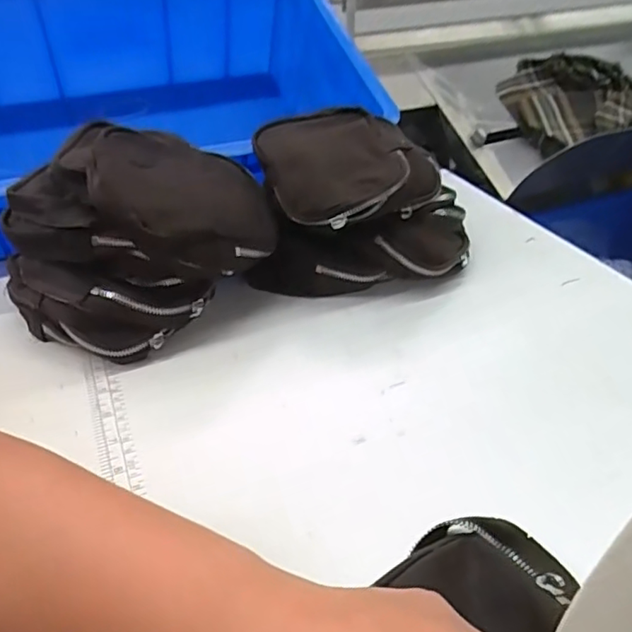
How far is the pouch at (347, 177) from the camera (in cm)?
49.7
